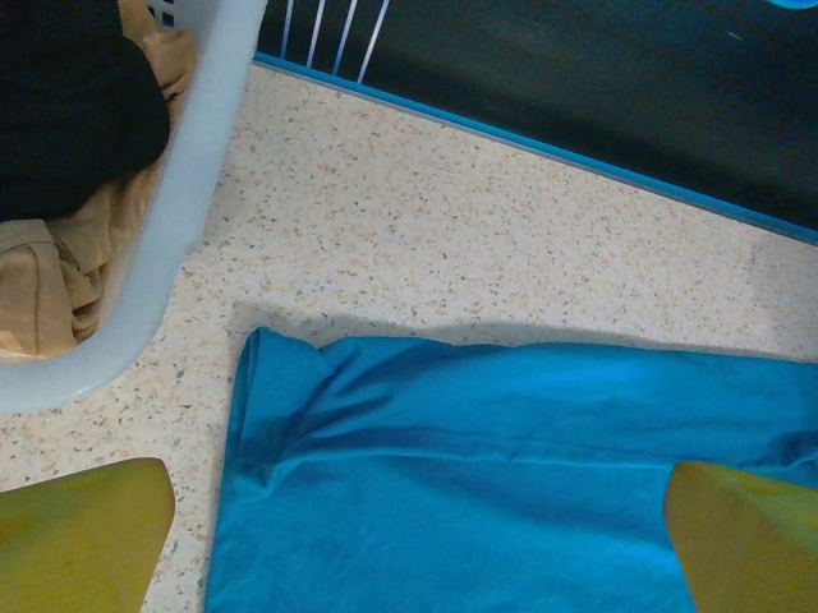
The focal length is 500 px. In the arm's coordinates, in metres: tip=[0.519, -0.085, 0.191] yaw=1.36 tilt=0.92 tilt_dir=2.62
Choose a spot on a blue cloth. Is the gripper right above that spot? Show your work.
Blue cloth: at (410, 475)
Spot straight below the gripper: (287, 498)
Gap right in the image ≈ 0.063 m
Gap up in the image ≈ 0.011 m
Image right, in the arm's axes = (cos(yaw), sin(yaw)) = (cos(1.36), sin(1.36)) = (0.209, 0.978)
Image up, in the arm's axes = (-sin(yaw), cos(yaw)) = (-0.978, 0.209)
Move = gap right × image right + gap up × image up = 0.063 × (0.209, 0.978) + 0.011 × (-0.978, 0.209) = (0.002, 0.064) m
Goal = tip + move = (0.519, -0.085) + (0.002, 0.064) = (0.521, -0.021) m
Length of the move = √(0.002² + 0.064²) = 0.064 m
Lined up (within 0.02 m)? 0.064 ≥ 0.02, so no
